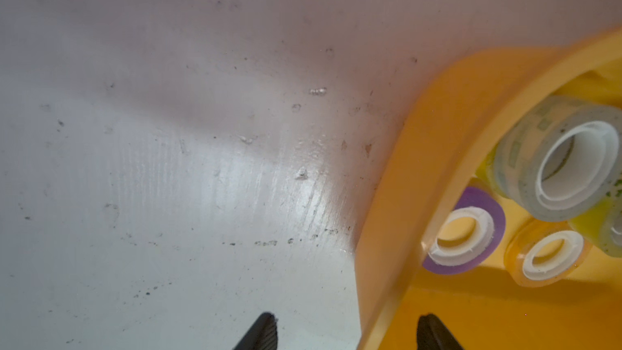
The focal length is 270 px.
The approach depth from the fingertips to the orange roll at (538, 234) is about 0.070 meters.
Along the gripper's pointing direction, the purple tape roll at (476, 198) lies ahead of the fingertips by 0.063 meters.
The sideways correction needed to align the end effector with the orange roll at (538, 234) is 0.117 meters to the right.
The left/right gap between the gripper fingers and the purple tape roll at (476, 198) measures 0.070 meters to the right.
Going by the hand-eye camera, the hand must shift toward the purple tape roll at (476, 198) up.
